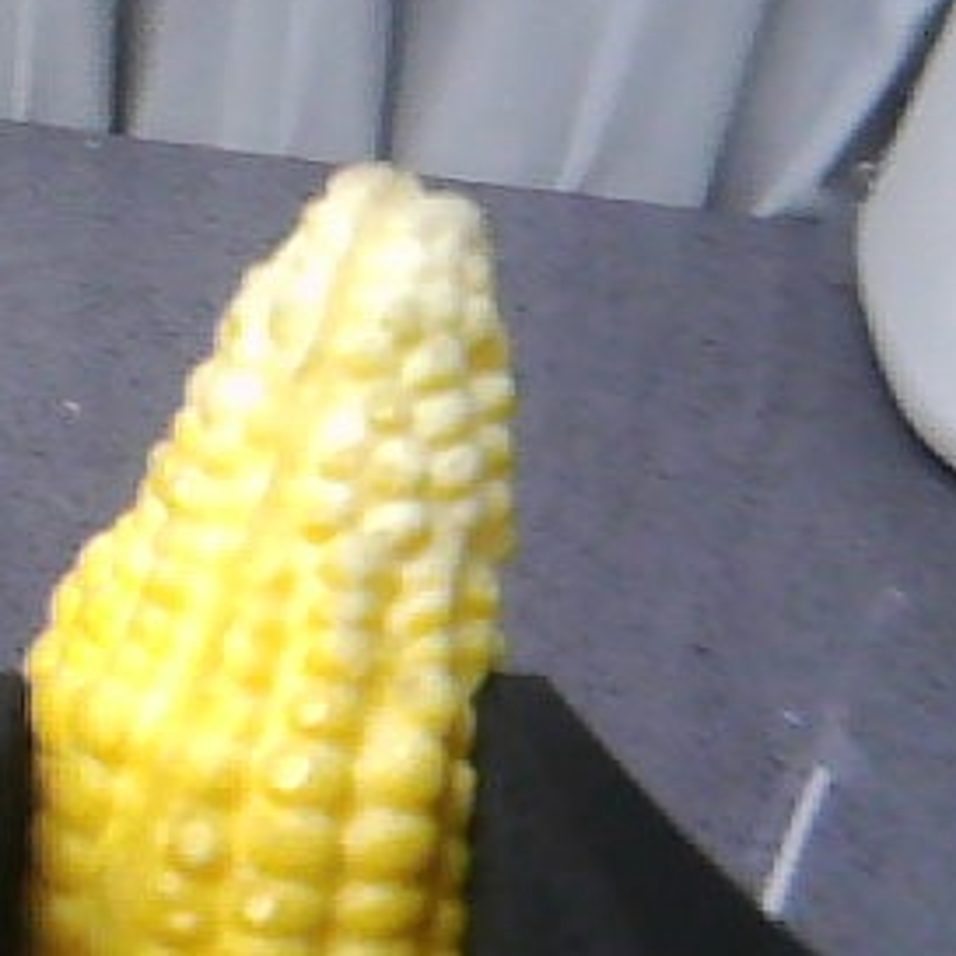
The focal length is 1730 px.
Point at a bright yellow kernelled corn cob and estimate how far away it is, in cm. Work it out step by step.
Pixel: (264, 653)
Edge pixels: (34, 709), (471, 724)
Span in the image = √((471 - 34)² + (724 - 709)²) = 437 px
True span ≈ 2.6 cm
Distance from the camera = focal length × true span / span in the image = 1730 × 2.6 / 437 = 10.3 cm
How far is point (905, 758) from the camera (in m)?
0.542
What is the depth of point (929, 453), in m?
0.654
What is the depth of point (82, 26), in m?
0.776
